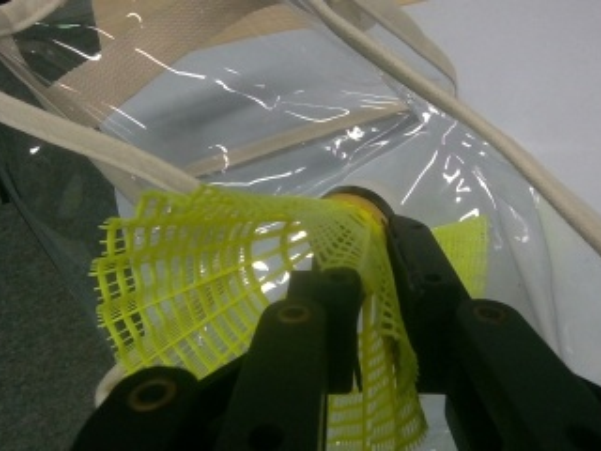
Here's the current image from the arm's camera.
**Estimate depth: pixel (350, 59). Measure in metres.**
around 0.297 m

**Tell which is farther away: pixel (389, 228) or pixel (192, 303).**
pixel (192, 303)

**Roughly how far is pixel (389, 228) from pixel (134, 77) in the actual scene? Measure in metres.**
around 0.178 m

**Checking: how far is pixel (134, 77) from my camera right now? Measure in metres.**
around 0.224 m

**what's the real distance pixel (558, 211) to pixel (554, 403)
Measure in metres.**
around 0.276 m

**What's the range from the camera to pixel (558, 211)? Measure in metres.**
around 0.277 m

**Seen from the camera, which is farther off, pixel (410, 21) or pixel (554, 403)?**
pixel (410, 21)

